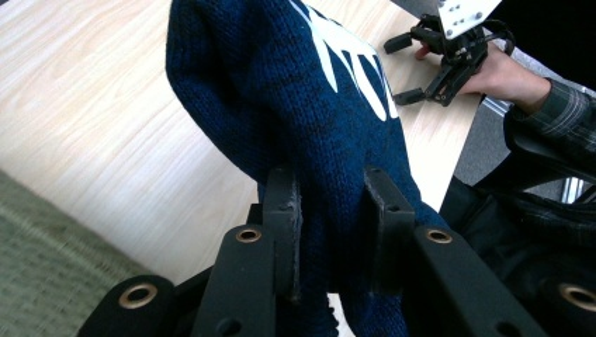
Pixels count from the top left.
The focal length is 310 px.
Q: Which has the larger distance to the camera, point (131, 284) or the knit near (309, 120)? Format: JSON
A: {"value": "knit near (309, 120)"}
